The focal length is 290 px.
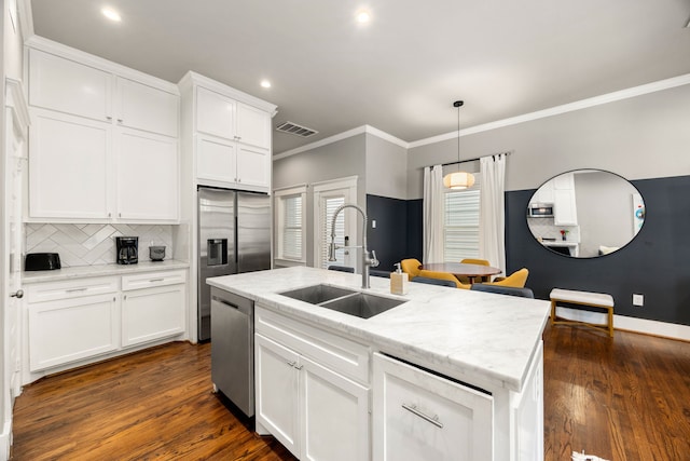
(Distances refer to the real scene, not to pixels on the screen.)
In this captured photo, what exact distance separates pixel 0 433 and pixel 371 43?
12.0ft

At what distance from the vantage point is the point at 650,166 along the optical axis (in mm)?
3475

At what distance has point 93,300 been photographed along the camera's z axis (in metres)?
2.66

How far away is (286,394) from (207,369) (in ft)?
4.95

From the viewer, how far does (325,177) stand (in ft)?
17.6

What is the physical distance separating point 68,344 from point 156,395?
1063 mm

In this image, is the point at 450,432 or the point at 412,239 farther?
the point at 412,239

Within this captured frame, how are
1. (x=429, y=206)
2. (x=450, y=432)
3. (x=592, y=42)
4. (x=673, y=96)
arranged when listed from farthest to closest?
(x=429, y=206) > (x=673, y=96) > (x=592, y=42) > (x=450, y=432)

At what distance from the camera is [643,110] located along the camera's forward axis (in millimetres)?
3510

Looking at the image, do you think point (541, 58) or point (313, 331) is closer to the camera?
point (313, 331)

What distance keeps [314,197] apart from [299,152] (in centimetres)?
109

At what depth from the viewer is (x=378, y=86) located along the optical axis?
3.53 meters

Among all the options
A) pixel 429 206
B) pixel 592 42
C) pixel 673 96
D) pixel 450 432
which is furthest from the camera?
pixel 429 206

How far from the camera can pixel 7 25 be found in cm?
152

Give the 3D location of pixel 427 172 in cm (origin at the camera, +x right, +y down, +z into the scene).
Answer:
(149, -105, 523)

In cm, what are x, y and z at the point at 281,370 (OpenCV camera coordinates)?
(-34, 76, 157)

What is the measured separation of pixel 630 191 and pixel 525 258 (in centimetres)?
143

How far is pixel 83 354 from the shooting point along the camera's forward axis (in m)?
2.61

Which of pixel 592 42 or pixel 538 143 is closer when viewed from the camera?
pixel 592 42

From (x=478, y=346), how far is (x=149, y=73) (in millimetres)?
4019

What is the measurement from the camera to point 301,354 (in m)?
1.44

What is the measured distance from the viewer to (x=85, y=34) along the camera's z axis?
8.35 feet

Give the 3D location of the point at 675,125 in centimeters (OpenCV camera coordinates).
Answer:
(383, -121, 334)
